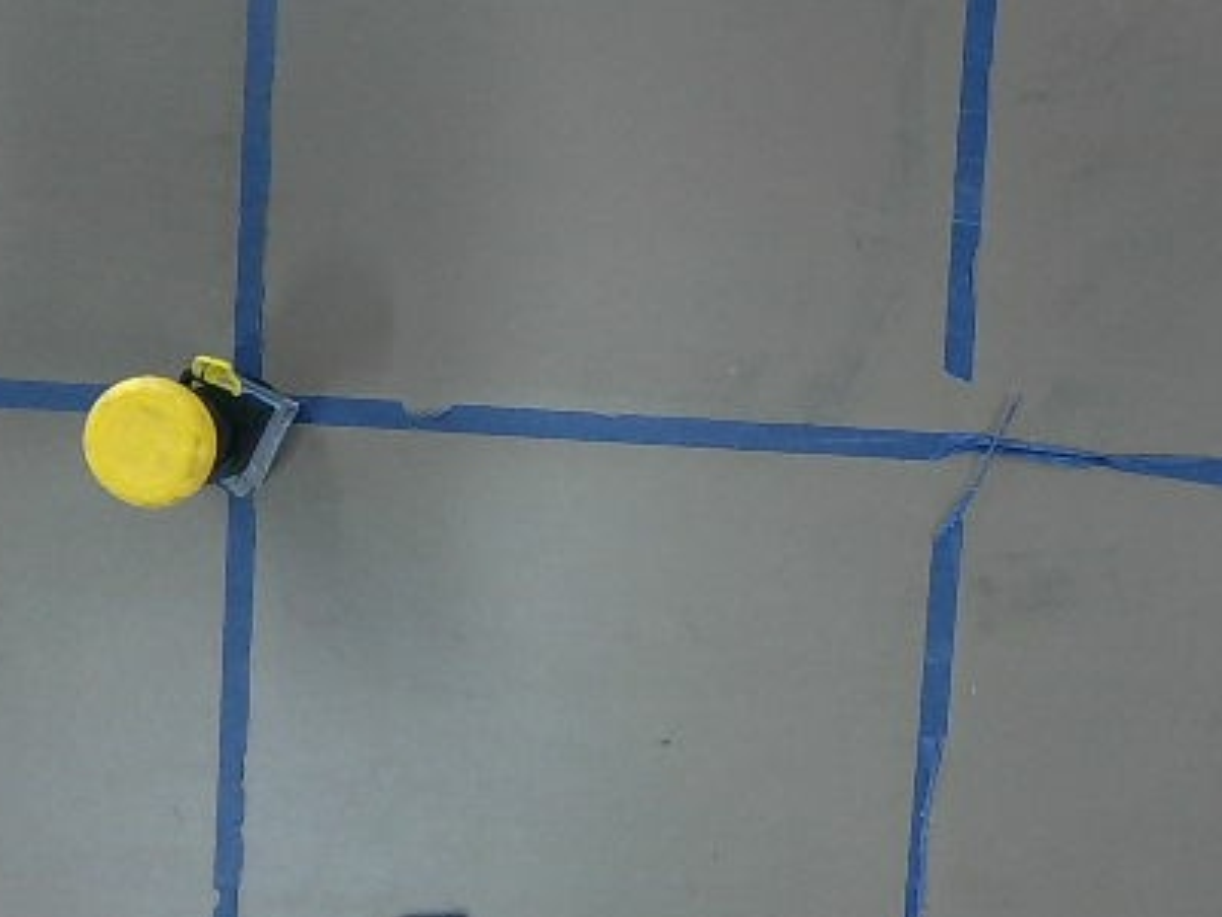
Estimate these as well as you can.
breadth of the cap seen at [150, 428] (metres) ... 0.038
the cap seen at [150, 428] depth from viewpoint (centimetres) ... 41.2
